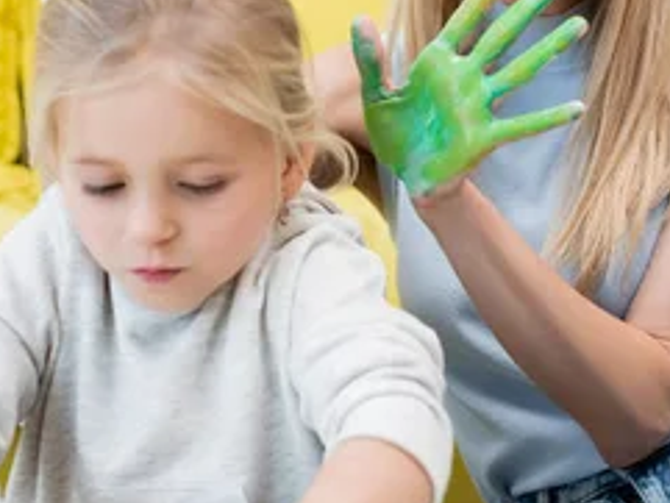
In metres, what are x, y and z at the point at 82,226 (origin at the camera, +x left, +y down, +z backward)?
(0.15, -0.01, -0.90)

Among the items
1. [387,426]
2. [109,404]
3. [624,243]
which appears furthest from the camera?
[624,243]

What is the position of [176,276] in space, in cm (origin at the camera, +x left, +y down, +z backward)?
(9, 1, -90)

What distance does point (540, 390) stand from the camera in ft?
3.87

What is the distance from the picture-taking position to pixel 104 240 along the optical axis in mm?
892

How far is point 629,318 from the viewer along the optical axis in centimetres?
117

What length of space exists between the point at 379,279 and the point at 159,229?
0.17m

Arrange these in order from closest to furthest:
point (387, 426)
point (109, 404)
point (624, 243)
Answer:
point (387, 426)
point (109, 404)
point (624, 243)

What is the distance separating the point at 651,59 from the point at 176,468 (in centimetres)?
52

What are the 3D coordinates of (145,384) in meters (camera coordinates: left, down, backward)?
(0.12, 0.08, -0.95)

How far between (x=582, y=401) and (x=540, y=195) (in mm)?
211

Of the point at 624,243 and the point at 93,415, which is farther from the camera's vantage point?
the point at 624,243

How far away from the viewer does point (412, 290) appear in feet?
4.17

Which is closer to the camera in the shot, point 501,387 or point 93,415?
point 93,415

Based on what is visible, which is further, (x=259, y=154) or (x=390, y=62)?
(x=390, y=62)

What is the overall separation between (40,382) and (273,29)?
0.88ft

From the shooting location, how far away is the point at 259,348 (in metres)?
0.95

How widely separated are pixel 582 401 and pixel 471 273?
5.1 inches

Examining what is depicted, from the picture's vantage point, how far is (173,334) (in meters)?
0.95

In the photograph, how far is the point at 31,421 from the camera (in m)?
0.98

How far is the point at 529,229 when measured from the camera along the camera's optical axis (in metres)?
1.23

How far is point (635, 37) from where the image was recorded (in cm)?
122

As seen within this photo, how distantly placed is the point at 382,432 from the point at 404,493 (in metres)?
0.03
